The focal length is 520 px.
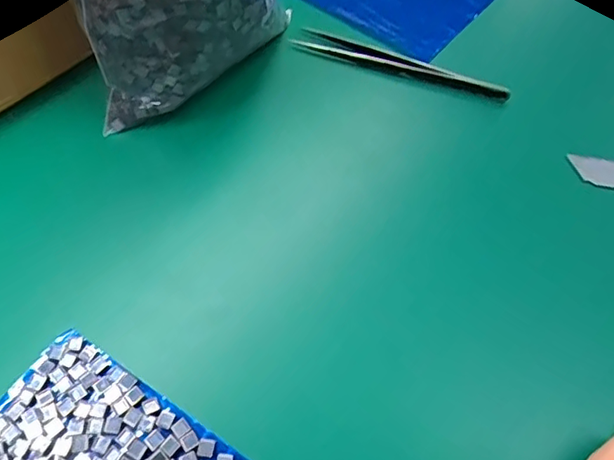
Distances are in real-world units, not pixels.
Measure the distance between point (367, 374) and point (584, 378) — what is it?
239 millimetres

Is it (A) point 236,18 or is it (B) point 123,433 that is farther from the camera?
(A) point 236,18

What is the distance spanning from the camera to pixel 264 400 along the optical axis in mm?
670

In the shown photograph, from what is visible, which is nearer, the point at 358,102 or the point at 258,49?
the point at 258,49

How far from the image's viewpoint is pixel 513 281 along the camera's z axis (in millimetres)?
438

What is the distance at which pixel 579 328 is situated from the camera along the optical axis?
16.65 inches

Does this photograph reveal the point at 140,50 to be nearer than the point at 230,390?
Yes

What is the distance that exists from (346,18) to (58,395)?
0.27m

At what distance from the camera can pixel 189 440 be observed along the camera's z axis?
19.9cm

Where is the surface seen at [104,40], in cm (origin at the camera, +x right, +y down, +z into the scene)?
(-9.9, -9.3, 25.3)

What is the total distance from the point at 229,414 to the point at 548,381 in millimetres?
395

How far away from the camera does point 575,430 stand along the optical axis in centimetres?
48.8

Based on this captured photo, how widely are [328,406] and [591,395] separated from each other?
0.30 meters

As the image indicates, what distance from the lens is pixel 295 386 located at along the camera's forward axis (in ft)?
2.16

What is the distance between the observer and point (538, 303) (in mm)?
435

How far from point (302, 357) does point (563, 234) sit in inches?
14.86

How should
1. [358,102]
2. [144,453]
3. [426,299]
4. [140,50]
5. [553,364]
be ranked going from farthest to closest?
[426,299]
[553,364]
[358,102]
[140,50]
[144,453]

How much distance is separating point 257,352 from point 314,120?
37.2 cm

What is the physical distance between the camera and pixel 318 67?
0.32 meters

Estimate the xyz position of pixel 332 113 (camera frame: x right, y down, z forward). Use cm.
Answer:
(1.9, -8.4, 37.0)

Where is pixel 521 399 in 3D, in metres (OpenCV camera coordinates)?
(0.212, 0.167, 0.509)

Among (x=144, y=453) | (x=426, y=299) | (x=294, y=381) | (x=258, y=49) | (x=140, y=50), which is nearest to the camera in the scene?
(x=144, y=453)

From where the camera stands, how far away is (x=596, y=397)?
0.46 meters
